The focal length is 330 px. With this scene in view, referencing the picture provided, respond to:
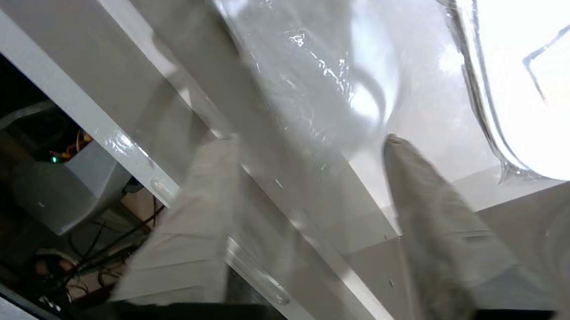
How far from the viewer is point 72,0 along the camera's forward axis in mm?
160

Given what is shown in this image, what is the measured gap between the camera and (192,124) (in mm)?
187

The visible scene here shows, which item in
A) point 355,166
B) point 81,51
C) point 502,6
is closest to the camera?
point 81,51

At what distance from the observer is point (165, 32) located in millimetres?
202

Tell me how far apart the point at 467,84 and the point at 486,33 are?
2.23 inches

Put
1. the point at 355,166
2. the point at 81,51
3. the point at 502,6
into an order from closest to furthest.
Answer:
the point at 81,51 → the point at 502,6 → the point at 355,166

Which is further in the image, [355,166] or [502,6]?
[355,166]

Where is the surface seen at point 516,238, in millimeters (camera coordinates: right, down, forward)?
(257, 87, 357)

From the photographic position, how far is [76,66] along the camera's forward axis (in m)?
0.146

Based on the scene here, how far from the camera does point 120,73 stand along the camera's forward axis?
16.5 cm

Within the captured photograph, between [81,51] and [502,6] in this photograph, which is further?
[502,6]

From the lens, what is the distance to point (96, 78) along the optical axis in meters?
0.153

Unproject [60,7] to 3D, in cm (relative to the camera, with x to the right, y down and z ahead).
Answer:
(-10.5, -7.2, 15.2)

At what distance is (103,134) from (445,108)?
12.50 inches

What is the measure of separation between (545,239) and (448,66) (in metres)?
0.212

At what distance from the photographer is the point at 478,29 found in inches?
10.88

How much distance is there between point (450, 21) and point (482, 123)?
0.384ft

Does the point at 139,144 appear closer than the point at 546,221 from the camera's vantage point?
Yes

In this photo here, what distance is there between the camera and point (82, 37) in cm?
15.6

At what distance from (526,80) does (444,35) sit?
81 millimetres

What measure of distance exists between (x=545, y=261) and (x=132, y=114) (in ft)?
1.301

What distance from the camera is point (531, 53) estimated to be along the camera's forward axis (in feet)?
0.899

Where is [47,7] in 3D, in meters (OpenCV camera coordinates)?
(-0.108, -0.069, 0.147)
